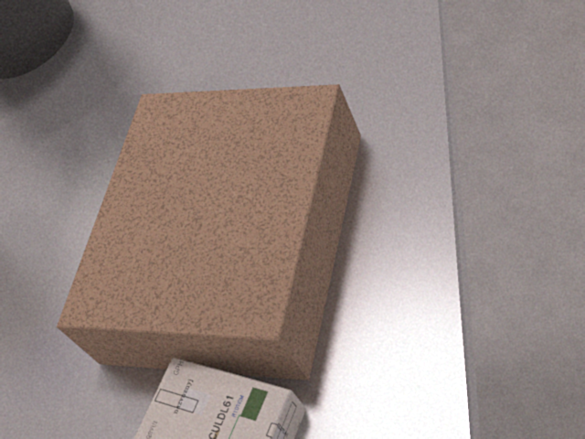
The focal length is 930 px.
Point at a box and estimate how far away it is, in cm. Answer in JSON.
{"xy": [218, 232], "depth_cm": 52.8}
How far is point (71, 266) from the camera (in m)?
0.621
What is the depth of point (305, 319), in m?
0.512
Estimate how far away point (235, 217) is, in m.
0.530
